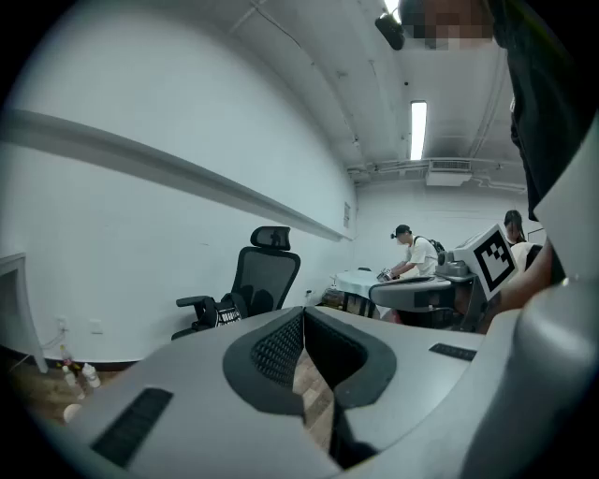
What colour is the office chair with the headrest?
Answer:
The office chair is black.
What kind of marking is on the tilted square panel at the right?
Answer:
It has a blocky black-and-white square marker pattern on it.
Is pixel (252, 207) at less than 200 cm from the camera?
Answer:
yes
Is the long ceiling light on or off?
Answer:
Switched on
